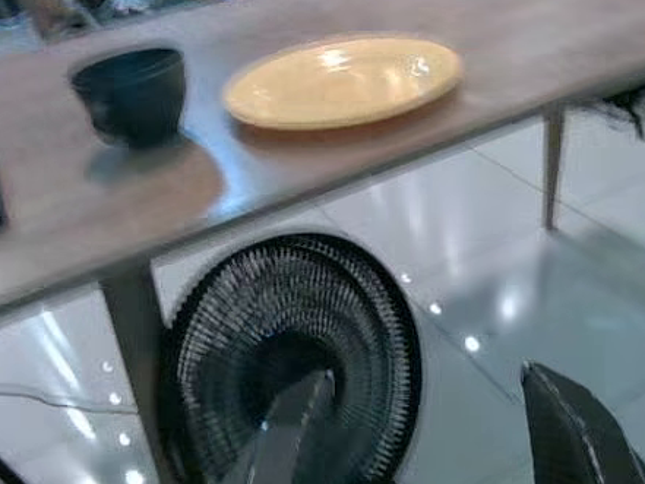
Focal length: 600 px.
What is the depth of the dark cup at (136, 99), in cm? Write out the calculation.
Actual span ≈ 8.9 cm
Edges: (88, 109), (184, 90)
Apparent span = √((184 - 88)² + (109 - 90)²) = 98 px
Distance = focal length · actual span / apparent span = 600 · 8.9 / 98 = 54.5 cm
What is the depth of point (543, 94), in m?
0.547
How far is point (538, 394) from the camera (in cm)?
10.0
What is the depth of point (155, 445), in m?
0.607
